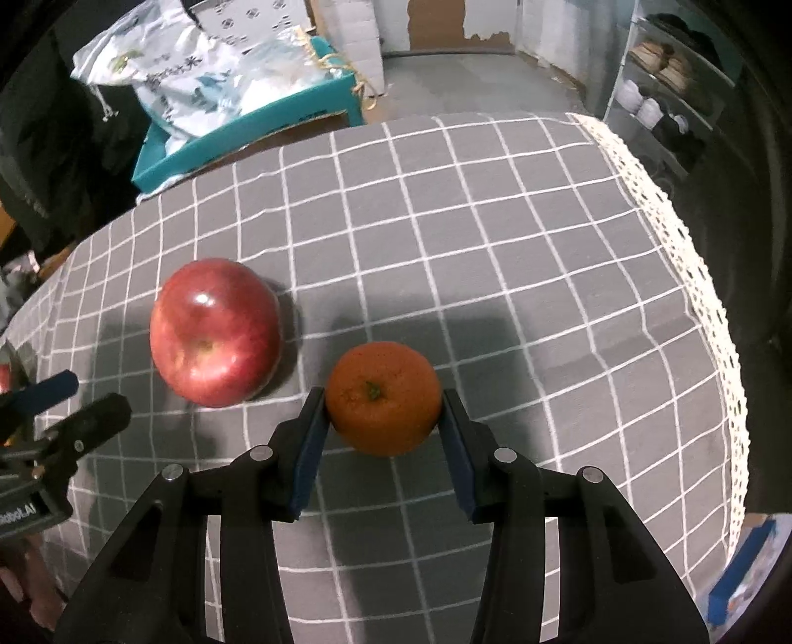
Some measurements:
Q1. Which way does the orange at (383, 392) slide in the picture if it's pulled toward the red apple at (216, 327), left or right?
Options: right | left
A1. left

Q2. If a sheet slid horizontally across the camera's lens and covered the red apple before the orange at (383, 392), which side did it come in from, left or right?
Options: left | right
A2. left

